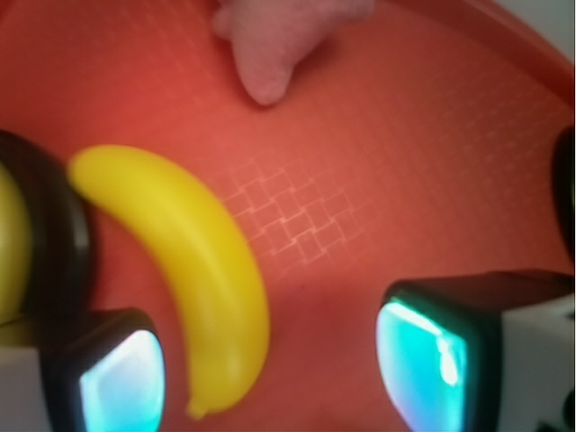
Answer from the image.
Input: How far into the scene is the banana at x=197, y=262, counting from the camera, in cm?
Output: 8.2 cm.
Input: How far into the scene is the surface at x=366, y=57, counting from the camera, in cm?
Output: 12.4 cm.
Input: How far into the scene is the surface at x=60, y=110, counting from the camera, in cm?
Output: 10.2 cm.
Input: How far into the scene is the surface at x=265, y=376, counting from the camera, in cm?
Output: 10.2 cm.
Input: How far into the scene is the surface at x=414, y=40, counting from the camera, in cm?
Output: 12.9 cm.
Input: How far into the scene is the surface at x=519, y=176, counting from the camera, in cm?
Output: 13.0 cm.
